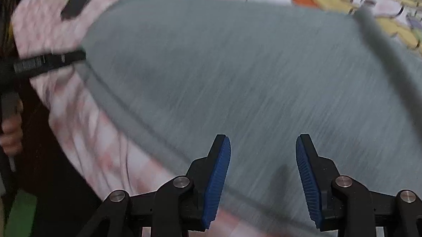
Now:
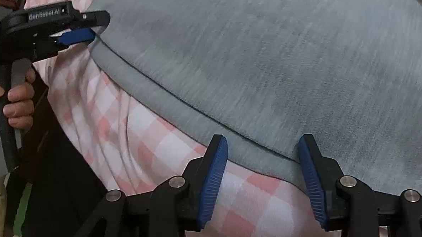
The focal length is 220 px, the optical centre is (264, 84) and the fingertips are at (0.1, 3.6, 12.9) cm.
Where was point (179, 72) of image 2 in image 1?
[167, 122]
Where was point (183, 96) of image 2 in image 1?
[171, 143]
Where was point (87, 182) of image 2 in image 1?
[90, 201]
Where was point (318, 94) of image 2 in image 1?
[275, 150]
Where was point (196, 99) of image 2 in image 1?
[180, 147]
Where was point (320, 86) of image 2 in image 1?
[277, 144]
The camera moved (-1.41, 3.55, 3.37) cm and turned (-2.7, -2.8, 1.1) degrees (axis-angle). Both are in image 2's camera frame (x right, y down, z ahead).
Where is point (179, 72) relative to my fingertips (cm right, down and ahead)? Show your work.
In image 1: (167, 122)
Lens distortion: too large to triangulate
Depth ≈ 14.5 cm
Right of the camera ≈ -5.9 cm
Down from the camera ≈ -0.8 cm
From the fingertips = (right, down, depth) − fingertips = (-5.9, -0.8, 14.5) − (0.1, 3.6, 12.9) = (-6.0, -4.4, 1.6) cm
Between the fingers? no
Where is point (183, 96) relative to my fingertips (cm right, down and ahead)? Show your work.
In image 1: (171, 143)
Lens distortion: too large to triangulate
Depth ≈ 13.6 cm
Right of the camera ≈ -5.3 cm
Down from the camera ≈ 0.8 cm
From the fingertips = (right, down, depth) − fingertips = (-5.3, 0.8, 13.6) − (0.1, 3.6, 12.9) = (-5.4, -2.8, 0.7) cm
Between the fingers? no
